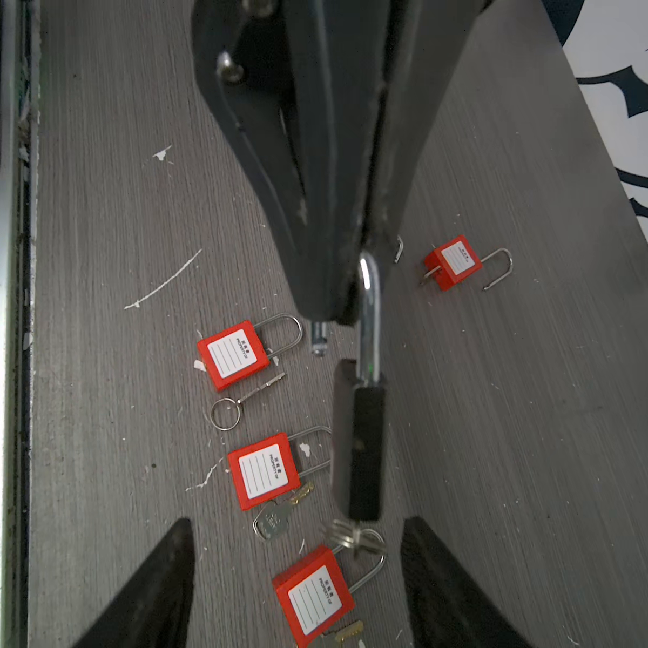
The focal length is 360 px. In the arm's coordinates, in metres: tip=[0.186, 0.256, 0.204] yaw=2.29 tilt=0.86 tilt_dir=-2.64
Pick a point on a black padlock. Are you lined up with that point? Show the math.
Black padlock: at (359, 443)
Going straight down, the gripper lands at: (237, 496)
Gap right in the image ≈ 0.006 m
Gap up in the image ≈ 0.020 m
Image right, in the arm's axes = (cos(yaw), sin(yaw)) = (cos(2.29), sin(2.29)) = (-0.659, 0.752)
Image up, in the arm's axes = (-sin(yaw), cos(yaw)) = (-0.752, -0.659)
Move = gap right · image right + gap up · image up = 0.006 · (-0.659, 0.752) + 0.020 · (-0.752, -0.659) = (-0.019, -0.009) m
New position = tip + move = (0.186, 0.256) + (-0.019, -0.009) = (0.167, 0.247) m
Distance to move = √((-0.019)² + (-0.009)²) = 0.021 m
Lined up (within 0.02 m)? 0.021 ≥ 0.02, so no
